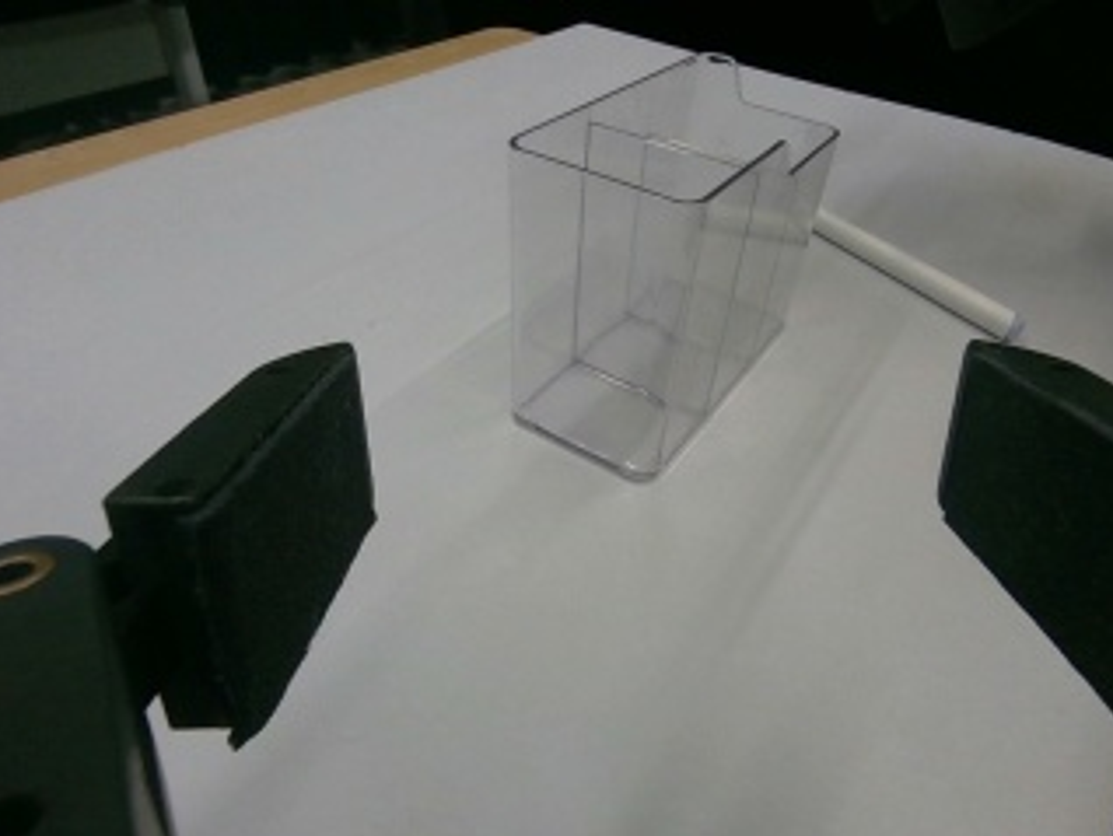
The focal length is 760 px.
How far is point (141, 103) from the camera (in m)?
1.69
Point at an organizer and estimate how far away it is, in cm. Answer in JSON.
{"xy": [659, 292], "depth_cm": 21.3}
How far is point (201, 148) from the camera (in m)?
0.43
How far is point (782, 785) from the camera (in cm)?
18.5
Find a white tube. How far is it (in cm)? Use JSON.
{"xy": [932, 285], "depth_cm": 36.0}
